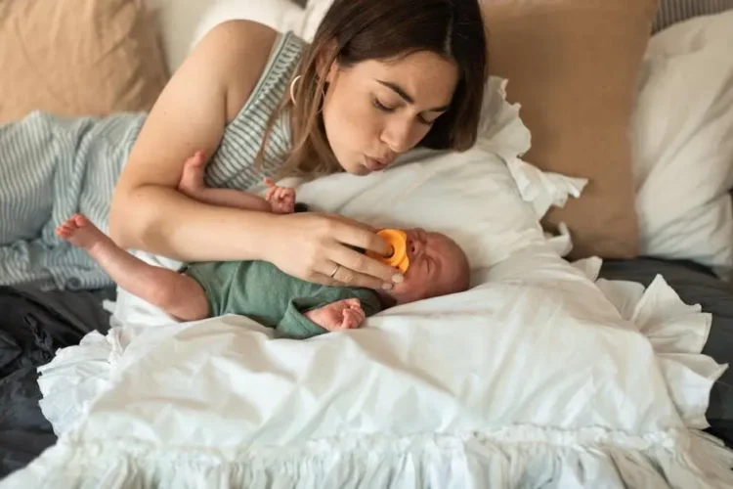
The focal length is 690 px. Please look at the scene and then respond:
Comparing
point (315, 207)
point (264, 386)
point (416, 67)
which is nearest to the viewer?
point (264, 386)

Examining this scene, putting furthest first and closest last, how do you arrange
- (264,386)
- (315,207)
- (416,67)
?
(315,207), (416,67), (264,386)

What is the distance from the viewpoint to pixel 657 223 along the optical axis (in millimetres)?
1380

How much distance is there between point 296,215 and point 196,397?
0.32 m

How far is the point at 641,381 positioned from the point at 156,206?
76 centimetres

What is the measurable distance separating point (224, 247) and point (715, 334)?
779 millimetres

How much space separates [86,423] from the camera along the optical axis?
2.67 feet

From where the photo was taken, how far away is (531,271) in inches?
45.0

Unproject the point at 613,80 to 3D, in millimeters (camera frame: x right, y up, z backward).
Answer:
(471, 313, -1324)

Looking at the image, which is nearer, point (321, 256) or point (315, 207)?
point (321, 256)

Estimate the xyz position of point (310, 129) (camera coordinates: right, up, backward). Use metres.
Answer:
(-0.09, 0.19, -1.17)

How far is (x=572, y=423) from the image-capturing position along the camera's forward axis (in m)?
0.90

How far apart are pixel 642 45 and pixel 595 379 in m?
0.75

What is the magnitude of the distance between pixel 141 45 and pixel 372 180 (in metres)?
0.70

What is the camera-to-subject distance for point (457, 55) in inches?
42.1

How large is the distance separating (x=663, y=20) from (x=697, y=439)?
3.37 feet

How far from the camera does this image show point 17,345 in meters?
1.11

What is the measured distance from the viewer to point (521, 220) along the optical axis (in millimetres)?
1249

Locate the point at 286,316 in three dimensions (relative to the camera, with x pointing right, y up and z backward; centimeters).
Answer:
(-12, -10, -101)

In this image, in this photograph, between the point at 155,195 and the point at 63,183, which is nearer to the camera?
the point at 155,195

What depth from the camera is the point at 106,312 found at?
1259 millimetres

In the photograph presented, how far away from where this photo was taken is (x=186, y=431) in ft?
2.72
